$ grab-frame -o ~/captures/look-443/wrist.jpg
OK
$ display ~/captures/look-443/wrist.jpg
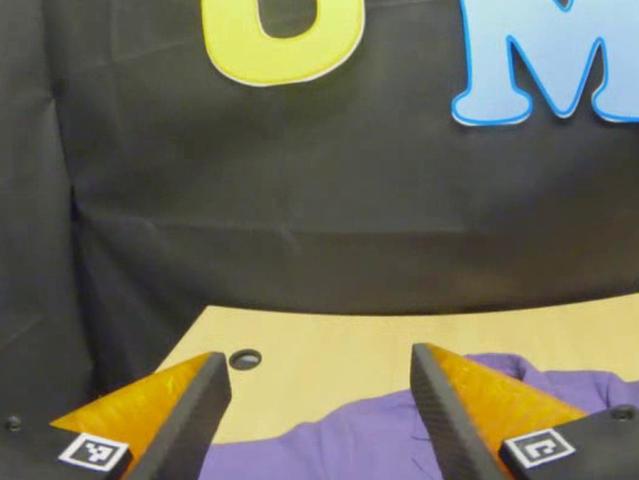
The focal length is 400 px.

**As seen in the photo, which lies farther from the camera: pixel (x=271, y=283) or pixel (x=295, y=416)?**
pixel (x=271, y=283)

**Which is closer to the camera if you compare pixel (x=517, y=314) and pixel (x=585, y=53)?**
pixel (x=585, y=53)

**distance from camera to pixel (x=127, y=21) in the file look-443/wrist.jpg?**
66 cm

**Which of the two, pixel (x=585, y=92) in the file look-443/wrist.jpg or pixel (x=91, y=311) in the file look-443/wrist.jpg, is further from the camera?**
pixel (x=91, y=311) in the file look-443/wrist.jpg

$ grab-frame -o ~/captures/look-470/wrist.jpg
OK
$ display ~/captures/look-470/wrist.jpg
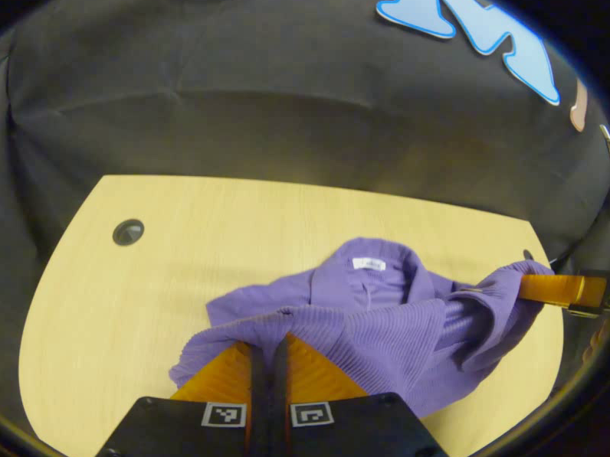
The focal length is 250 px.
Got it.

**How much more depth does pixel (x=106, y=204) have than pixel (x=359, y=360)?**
23 cm

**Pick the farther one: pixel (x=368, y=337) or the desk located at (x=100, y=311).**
the desk located at (x=100, y=311)

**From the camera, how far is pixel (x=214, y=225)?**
38 cm

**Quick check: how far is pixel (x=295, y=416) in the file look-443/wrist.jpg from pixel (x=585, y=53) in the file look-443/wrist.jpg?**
80 cm

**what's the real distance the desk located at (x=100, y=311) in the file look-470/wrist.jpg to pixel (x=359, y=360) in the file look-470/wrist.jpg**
33 cm

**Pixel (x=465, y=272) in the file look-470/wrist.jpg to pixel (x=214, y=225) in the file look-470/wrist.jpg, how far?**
47 cm

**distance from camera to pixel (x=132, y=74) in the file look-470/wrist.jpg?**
28 cm

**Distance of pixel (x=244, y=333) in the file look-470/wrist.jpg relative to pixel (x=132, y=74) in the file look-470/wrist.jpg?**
52 cm

